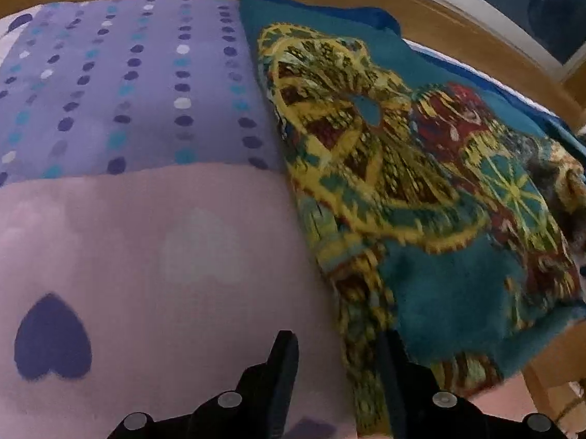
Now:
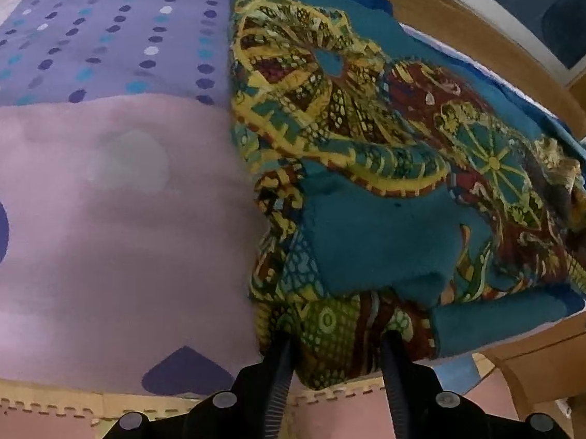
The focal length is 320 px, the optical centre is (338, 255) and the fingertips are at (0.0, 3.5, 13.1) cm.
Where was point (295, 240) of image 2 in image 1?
[392, 329]
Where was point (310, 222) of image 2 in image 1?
[403, 310]
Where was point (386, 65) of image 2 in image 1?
[413, 102]
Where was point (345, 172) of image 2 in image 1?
[414, 249]
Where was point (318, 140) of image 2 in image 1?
[384, 212]
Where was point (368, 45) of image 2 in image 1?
[390, 77]
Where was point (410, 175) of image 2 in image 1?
[459, 231]
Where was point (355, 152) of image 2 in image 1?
[421, 223]
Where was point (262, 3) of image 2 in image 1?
[289, 43]
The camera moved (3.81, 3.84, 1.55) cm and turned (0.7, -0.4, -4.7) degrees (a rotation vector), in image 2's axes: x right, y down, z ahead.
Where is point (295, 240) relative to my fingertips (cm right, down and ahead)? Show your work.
Same point in image 1: (392, 329)
Lens distortion: small
Corrected for the turn = (392, 329) rotated by (-0.7, 0.4, 4.7) degrees = (388, 338)
Shift in y = 338 - 240 = 98 px
Pixels from centre = 338 - 255 = 83 px
Depth = (focal length · move down - pixels from centre · move ahead) / shift = (320 · 3.84 - 83 · 1.55) / 98 = (1228.8 - 128.65) / 98 = 1100.15 / 98 = 11.2 cm
Right of the camera = (x - centre x) · depth / focal length = (295 - 338) · 11.2 / 320 = -1.5 cm
Down from the camera = (y - centre y) · depth / focal length = (240 - 255) · 11.2 / 320 = -0.5 cm
From the fingertips = (right, down, depth) - fingertips = (-1.5, -0.5, 11.2) - (0.0, 3.5, 13.1) = (-1.5, -4.0, -1.9) cm
If I closed now, would that point be between the fingertips? no
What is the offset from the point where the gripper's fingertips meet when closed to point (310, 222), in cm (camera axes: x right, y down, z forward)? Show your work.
Same point in image 1: (403, 310)
Lens distortion: small
Corrected for the turn = (403, 310) rotated by (-0.7, 0.4, 4.7) degrees = (401, 319)
Shift in y = 319 - 222 = 97 px
Pixels from centre = 319 - 255 = 64 px
Depth = (focal length · move down - pixels from centre · move ahead) / shift = (320 · 3.84 - 64 · 1.55) / 97 = (1228.8 - 99.2) / 97 = 1129.6 / 97 = 11.6 cm
Right of the camera = (x - centre x) · depth / focal length = (310 - 338) · 11.6 / 320 = -1.0 cm
Down from the camera = (y - centre y) · depth / focal length = (222 - 255) · 11.6 / 320 = -1.2 cm
From the fingertips = (right, down, depth) - fingertips = (-1.0, -1.2, 11.6) - (0.0, 3.5, 13.1) = (-1.0, -4.7, -1.5) cm
If I closed now, would that point be between the fingertips? no
